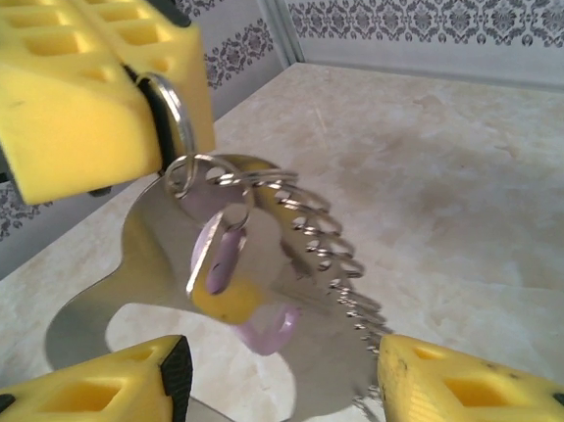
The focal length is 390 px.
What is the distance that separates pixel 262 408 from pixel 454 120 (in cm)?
40.2

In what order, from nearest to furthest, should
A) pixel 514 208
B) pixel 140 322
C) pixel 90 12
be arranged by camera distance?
pixel 90 12, pixel 514 208, pixel 140 322

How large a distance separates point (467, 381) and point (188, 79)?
0.271ft

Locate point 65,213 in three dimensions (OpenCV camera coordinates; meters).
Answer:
(-0.393, 0.005, 0.694)

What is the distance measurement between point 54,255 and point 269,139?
1.298ft

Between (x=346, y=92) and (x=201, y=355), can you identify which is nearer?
(x=201, y=355)

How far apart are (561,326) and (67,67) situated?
33.7 centimetres

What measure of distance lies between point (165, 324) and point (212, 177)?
0.383m

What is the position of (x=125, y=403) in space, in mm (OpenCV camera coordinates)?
(-25, 31, 62)

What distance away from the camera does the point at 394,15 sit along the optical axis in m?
0.601

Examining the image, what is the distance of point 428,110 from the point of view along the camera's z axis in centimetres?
52.4

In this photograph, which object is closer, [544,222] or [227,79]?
[544,222]

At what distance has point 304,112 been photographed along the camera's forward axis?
0.649m

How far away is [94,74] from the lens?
0.075 m

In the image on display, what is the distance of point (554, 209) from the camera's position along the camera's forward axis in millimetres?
346

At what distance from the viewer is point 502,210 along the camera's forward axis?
36.6 centimetres

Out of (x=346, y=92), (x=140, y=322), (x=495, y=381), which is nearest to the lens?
(x=495, y=381)

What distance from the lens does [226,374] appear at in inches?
13.82

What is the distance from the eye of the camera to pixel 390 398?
84 millimetres

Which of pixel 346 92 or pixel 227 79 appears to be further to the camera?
pixel 227 79

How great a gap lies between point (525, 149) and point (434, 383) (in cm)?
42.7

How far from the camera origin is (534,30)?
0.464m

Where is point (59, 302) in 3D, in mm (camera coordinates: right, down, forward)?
(-305, 125, 525)
